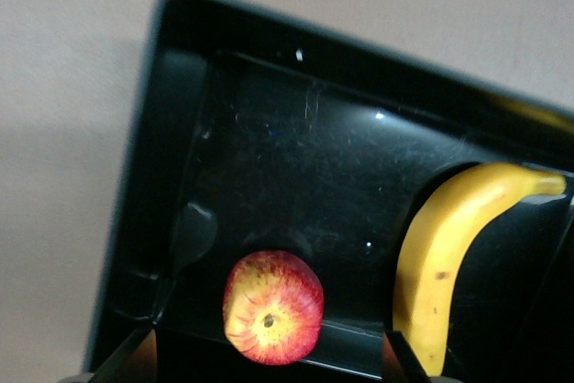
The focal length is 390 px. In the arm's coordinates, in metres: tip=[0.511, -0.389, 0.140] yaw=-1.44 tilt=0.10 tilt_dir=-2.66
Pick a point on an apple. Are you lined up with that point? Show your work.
Apple: pixel (273, 307)
Going straight down, the gripper lands at: (272, 283)
Error right in the picture ≈ 0.000 m
Error up in the picture ≈ -0.015 m
Picture right, in the arm's axes = (cos(yaw), sin(yaw)) = (cos(-1.44), sin(-1.44)) = (0.130, -0.991)
Picture up, in the arm's axes = (-sin(yaw), cos(yaw)) = (0.991, 0.130)
Move = error right × picture right + error up × picture up = 0.000 × (0.130, -0.991) + (-0.015) × (0.991, 0.130) = (-0.015, -0.002) m
Target = tip + move = (0.511, -0.389) + (-0.015, -0.002) = (0.496, -0.391) m
Length of the move = √((-0.015)² + (-0.002)²) = 0.015 m
Lined up (within 0.02 m)? 0.015 < 0.02, so yes
